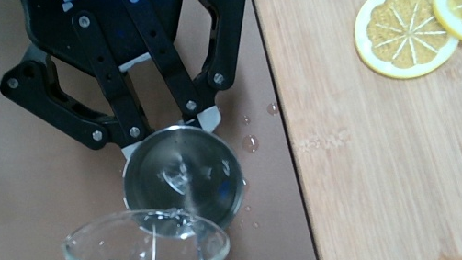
[request] Hey, how wide's the jigger?
[A] 188 mm
[B] 51 mm
[C] 122 mm
[D] 79 mm
[reply] [B] 51 mm
